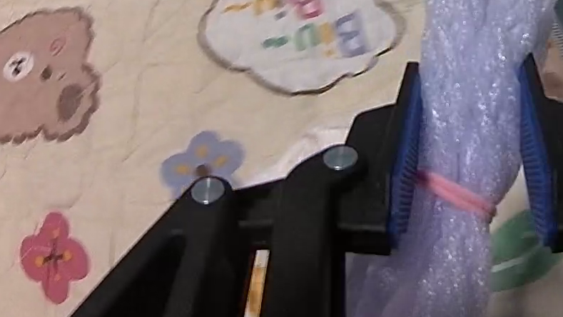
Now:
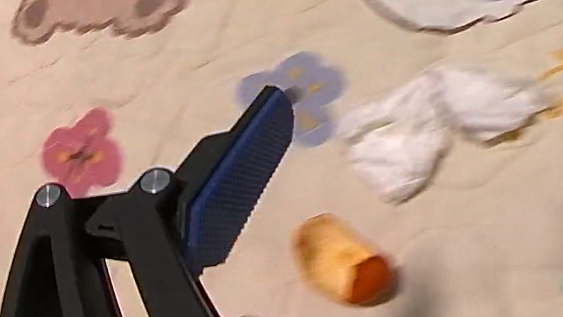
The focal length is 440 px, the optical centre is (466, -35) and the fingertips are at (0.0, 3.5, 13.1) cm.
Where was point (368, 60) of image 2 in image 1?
[257, 129]
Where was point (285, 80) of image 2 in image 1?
[195, 159]
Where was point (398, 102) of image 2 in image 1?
[287, 163]
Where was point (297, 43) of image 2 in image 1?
[199, 124]
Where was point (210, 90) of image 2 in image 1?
[139, 178]
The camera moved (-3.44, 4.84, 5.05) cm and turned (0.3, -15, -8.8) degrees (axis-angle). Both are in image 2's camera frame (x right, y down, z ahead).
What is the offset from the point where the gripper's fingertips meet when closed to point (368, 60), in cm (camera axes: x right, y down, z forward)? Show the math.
Match in image 1: (257, 129)
Lens distortion: too large to triangulate
Depth by eye ≈ 30.1 cm
Right of the camera ≈ -6.9 cm
Down from the camera ≈ 6.7 cm
From the fingertips = (right, down, depth) − fingertips = (-6.9, 6.7, 30.1) − (0.0, 3.5, 13.1) = (-6.9, 3.2, 17.0) cm
Between the fingers? no
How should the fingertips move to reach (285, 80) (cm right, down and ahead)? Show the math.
Match in image 1: (195, 159)
Lens distortion: too large to triangulate
Depth by eye ≈ 28.1 cm
Right of the camera ≈ -12.6 cm
Down from the camera ≈ 8.0 cm
From the fingertips = (right, down, depth) − fingertips = (-12.6, 8.0, 28.1) − (0.0, 3.5, 13.1) = (-12.6, 4.5, 15.0) cm
Between the fingers? no
